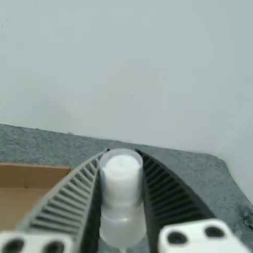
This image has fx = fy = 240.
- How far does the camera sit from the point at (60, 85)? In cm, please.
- It's 47 cm away.
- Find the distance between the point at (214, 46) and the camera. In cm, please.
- The point at (214, 46) sits about 48 cm away.
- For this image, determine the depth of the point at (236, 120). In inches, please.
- I'd estimate 26 in.
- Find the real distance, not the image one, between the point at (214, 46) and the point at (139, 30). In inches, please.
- Estimated: 7 in.
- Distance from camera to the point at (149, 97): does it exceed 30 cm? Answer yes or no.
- yes
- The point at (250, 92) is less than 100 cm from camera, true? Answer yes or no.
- yes
